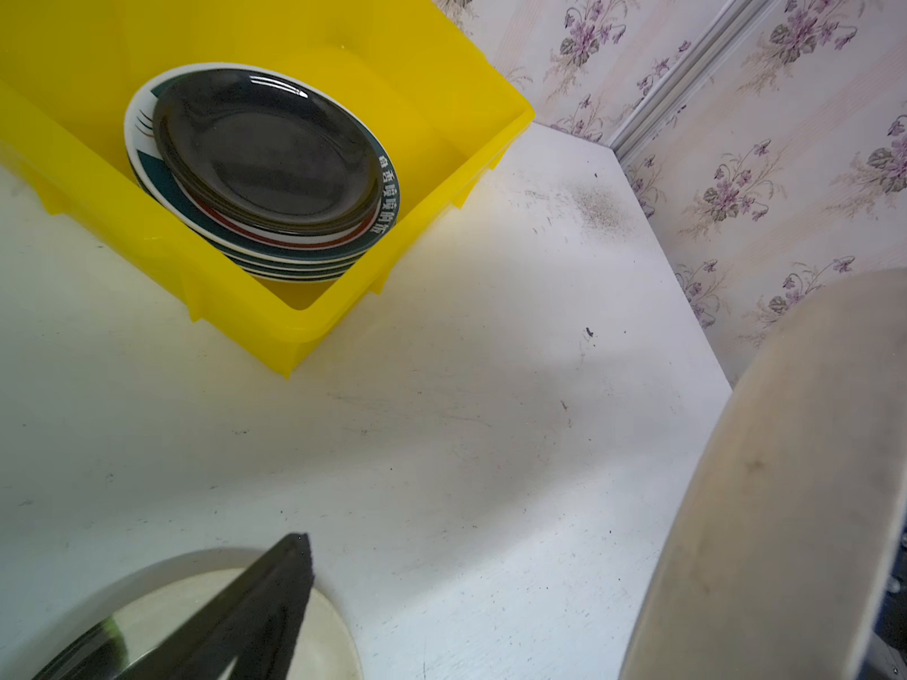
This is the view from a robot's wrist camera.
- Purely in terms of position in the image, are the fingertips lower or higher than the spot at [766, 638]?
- In the image, the fingertips appear higher than the spot at [766, 638].
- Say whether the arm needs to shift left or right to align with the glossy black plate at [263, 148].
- Left, that's it.
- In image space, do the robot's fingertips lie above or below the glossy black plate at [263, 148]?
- In the shot, the robot's fingertips are below the glossy black plate at [263, 148].
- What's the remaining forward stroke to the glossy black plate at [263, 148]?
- 10.9 in from the fingertips.
